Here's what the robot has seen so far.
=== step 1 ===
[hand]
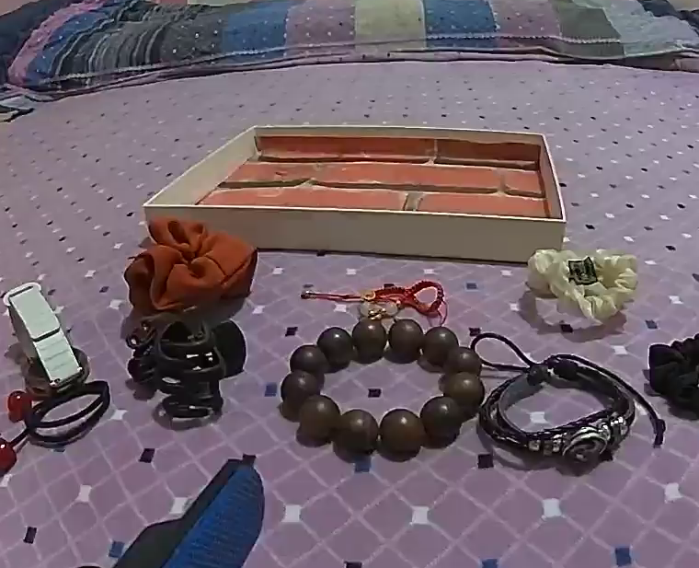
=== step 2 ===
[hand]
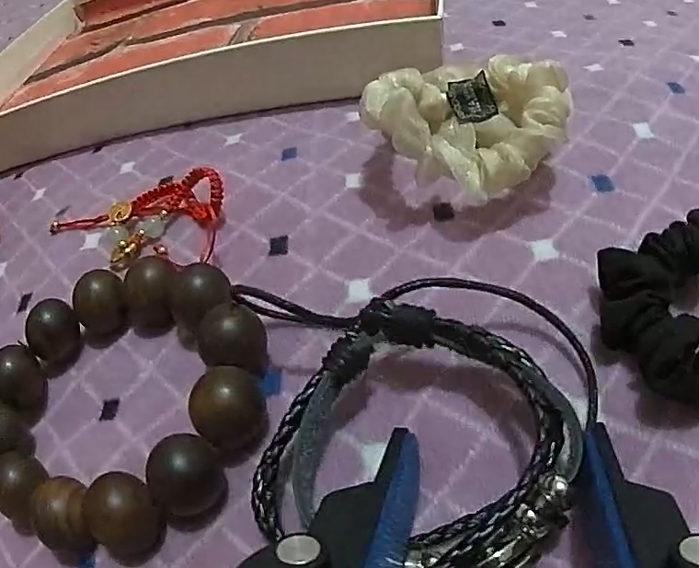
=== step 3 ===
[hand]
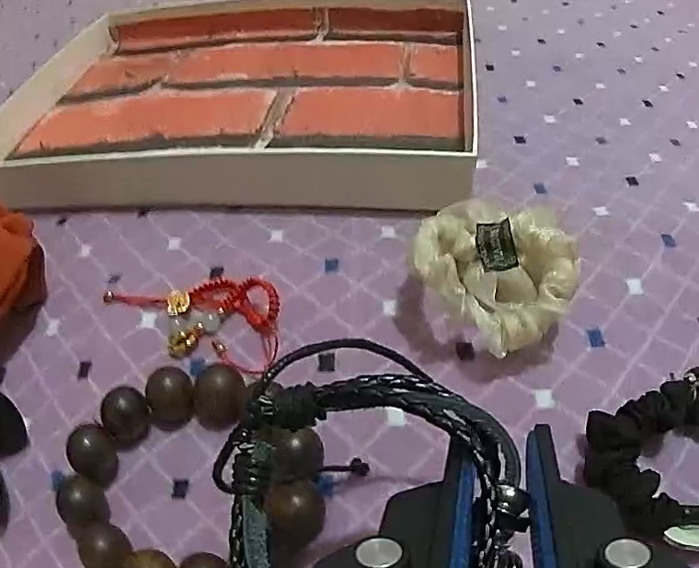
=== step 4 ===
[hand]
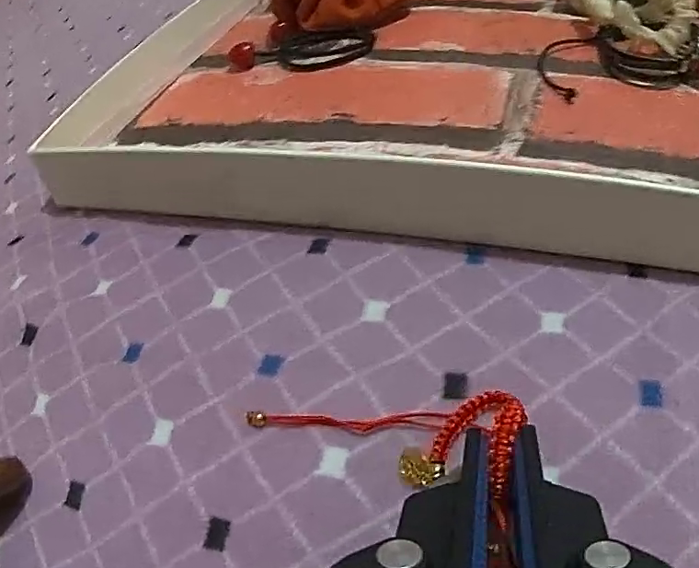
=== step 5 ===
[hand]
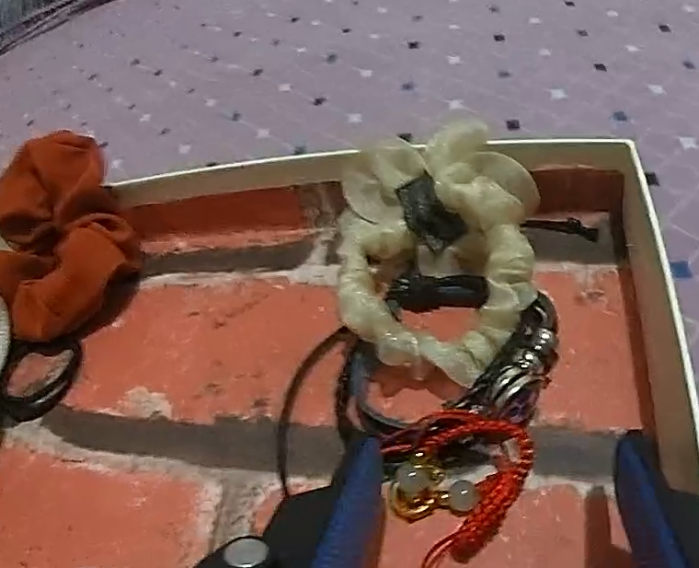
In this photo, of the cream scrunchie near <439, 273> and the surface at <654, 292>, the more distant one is the cream scrunchie near <439, 273>.
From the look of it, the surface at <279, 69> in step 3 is 39.8 centimetres from the camera.
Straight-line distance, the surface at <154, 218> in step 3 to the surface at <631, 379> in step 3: 24.0 centimetres.
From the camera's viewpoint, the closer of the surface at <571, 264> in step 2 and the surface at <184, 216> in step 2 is the surface at <571, 264> in step 2.
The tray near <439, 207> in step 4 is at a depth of 17.7 centimetres.
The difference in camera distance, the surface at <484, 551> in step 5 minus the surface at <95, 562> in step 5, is -2.7 centimetres.
